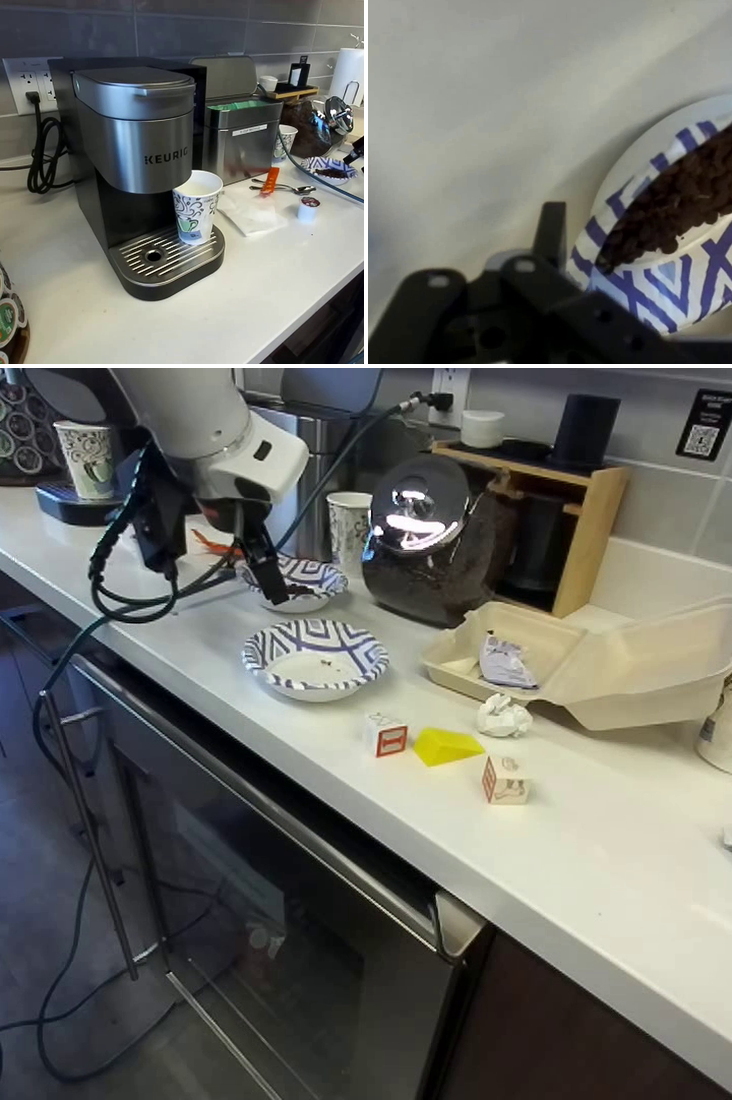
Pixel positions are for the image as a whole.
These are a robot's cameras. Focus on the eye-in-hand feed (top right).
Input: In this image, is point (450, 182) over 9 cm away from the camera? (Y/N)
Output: Y
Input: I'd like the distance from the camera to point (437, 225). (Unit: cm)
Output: Approximately 19.1 cm
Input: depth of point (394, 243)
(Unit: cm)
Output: Approximately 18.8 cm
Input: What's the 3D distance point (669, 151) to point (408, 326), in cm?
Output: Approximately 9.5 cm
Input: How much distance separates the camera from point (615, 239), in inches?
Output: Approximately 8.5 in
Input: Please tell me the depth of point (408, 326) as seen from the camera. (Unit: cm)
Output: Approximately 9.8 cm
